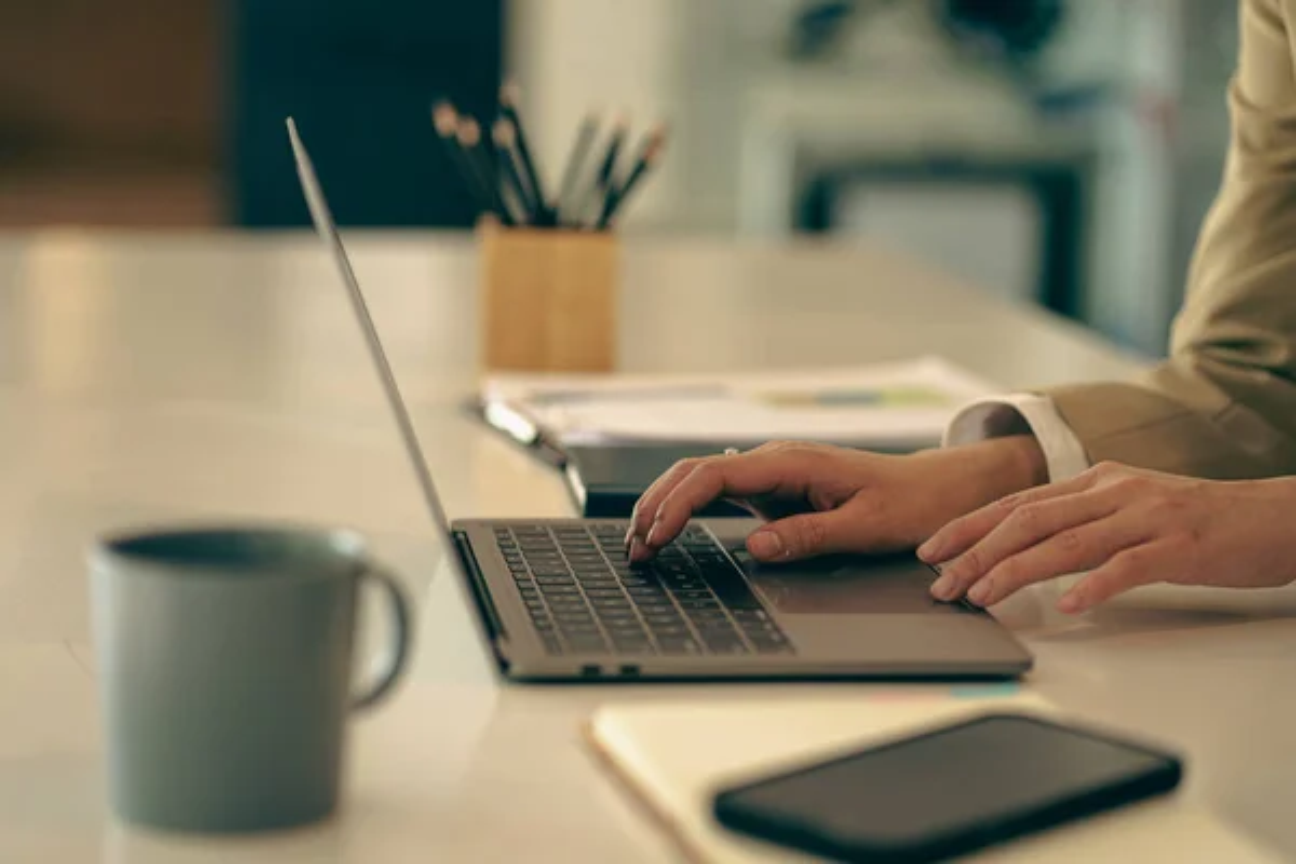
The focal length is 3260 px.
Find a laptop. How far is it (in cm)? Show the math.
Position in the image: (683, 592)
Endpoints: (417, 476), (1014, 677)
Apparent size = sqrt((1014 - 417)**2 + (677 - 476)**2) = 630 px
Actual size ~ 25.2 cm
Depth = focal length * actual size / apparent size = 3260 * 25.2 / 630 = 130.4 cm
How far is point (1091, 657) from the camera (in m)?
1.302
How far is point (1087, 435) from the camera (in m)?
1.504
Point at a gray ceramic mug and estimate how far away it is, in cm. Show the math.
Position in the image: (232, 670)
Endpoints: (186, 830), (271, 528)
Apparent size = sqrt((271 - 186)**2 + (830 - 528)**2) = 314 px
Actual size ~ 10.4 cm
Depth = focal length * actual size / apparent size = 3260 * 10.4 / 314 = 108.0 cm
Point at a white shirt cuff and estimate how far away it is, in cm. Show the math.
Position in the image: (1020, 424)
Endpoints: (960, 411), (1087, 456)
Apparent size = sqrt((1087 - 960)**2 + (456 - 411)**2) = 135 px
Actual size ~ 6.3 cm
Depth = focal length * actual size / apparent size = 3260 * 6.3 / 135 = 152.1 cm
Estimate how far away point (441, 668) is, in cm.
126.4
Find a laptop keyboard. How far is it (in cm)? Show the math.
Position in the image: (636, 595)
Endpoints: (508, 567), (785, 636)
Apparent size = sqrt((785 - 508)**2 + (636 - 567)**2) = 285 px
Actual size ~ 11.6 cm
Depth = focal length * actual size / apparent size = 3260 * 11.6 / 285 = 132.7 cm
